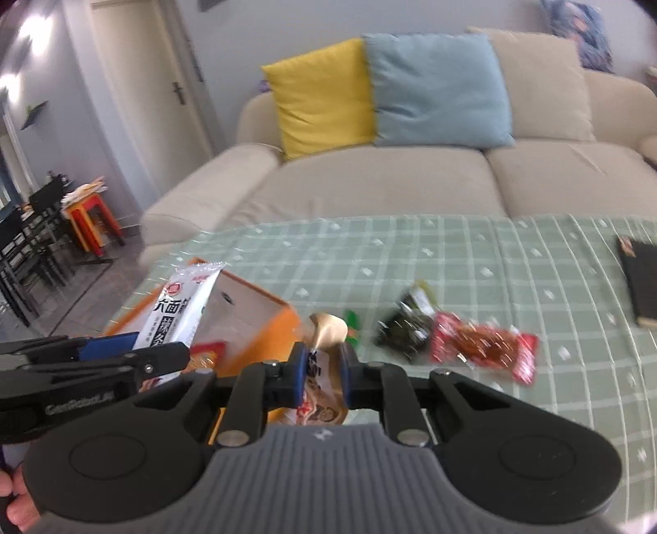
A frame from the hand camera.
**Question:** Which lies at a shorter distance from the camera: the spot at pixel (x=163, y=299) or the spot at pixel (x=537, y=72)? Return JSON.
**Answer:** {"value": "spot at pixel (x=163, y=299)"}

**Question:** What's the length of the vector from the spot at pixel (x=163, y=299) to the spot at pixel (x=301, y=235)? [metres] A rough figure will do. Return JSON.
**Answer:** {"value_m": 0.43}

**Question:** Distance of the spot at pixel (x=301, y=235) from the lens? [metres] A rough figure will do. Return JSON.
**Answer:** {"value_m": 0.63}

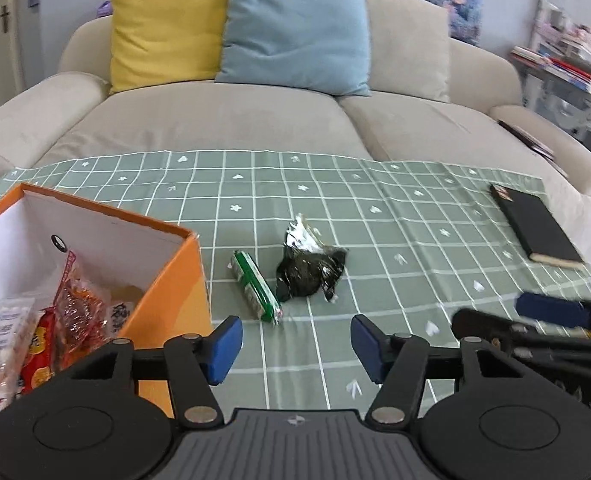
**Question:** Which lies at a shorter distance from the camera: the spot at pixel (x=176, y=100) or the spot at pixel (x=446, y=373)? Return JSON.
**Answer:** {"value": "spot at pixel (x=446, y=373)"}

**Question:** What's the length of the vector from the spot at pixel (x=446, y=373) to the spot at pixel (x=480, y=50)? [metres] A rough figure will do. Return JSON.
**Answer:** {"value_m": 1.48}

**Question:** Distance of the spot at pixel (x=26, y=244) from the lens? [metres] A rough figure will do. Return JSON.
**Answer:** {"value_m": 0.24}

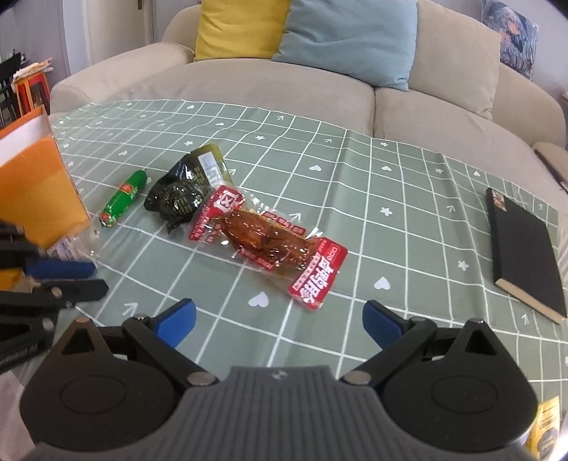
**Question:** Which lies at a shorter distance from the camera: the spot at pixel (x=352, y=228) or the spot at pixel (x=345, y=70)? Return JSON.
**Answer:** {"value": "spot at pixel (x=352, y=228)"}

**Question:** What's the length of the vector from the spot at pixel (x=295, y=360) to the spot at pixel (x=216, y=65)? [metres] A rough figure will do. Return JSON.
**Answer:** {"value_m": 0.84}

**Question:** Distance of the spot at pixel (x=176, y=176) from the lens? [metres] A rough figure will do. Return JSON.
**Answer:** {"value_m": 0.25}

